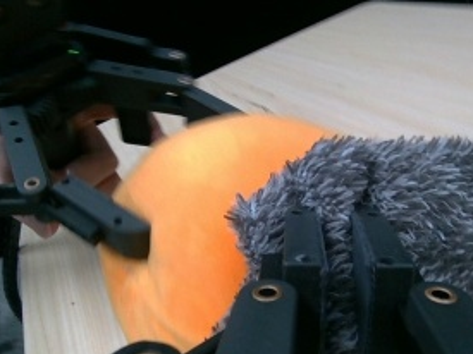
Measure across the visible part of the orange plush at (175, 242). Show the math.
Actual span ≈ 9.6 cm
Edge pixels: (124, 331), (251, 115)
Span in pixels = sqrt((251 - 124)^2 + (331 - 115)^2) = 251 px
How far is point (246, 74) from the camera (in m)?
0.511
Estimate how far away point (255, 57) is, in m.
0.562
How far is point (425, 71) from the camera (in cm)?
39.0
